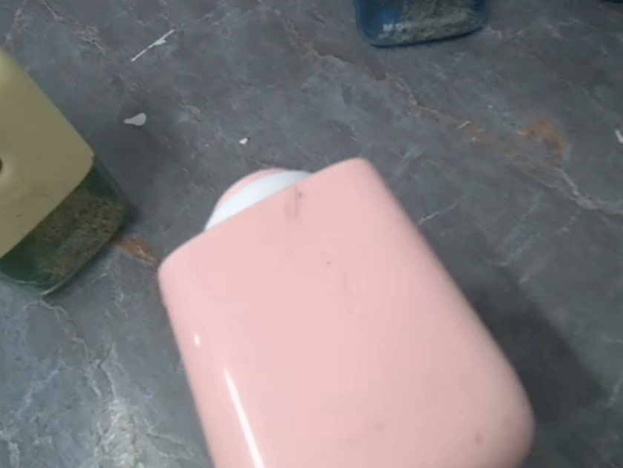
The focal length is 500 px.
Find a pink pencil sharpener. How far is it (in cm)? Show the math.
Pixel: (357, 390)
Opposite edges: (204, 430), (456, 284)
Size in the image = sqrt((456 - 204)**2 + (430 - 284)**2) = 291 px
Actual size ~ 5.0 cm
Distance from the camera = focal length * actual size / size in the image = 500 * 5.0 / 291 = 8.6 cm
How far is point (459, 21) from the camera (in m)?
0.20
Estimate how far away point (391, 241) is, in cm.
9.2
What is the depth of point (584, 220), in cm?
17.0
